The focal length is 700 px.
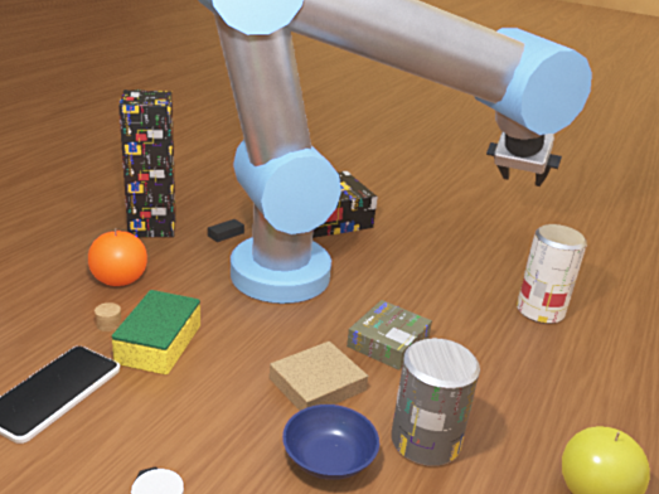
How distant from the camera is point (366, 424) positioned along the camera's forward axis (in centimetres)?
71.0

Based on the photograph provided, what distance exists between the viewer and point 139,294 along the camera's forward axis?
92.4 centimetres

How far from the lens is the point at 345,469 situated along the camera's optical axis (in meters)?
0.68

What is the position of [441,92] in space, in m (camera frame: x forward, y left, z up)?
(1.870, -0.301, 0.413)

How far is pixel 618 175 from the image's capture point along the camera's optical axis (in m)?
1.44

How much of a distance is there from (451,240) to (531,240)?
0.14 metres

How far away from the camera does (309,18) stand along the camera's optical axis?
76.9 cm

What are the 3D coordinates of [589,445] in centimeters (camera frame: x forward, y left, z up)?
(64.9, -24.4, -18.6)

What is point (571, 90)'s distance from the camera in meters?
0.86

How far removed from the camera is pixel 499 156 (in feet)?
3.32

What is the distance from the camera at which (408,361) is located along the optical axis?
2.197ft

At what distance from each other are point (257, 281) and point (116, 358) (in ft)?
0.69
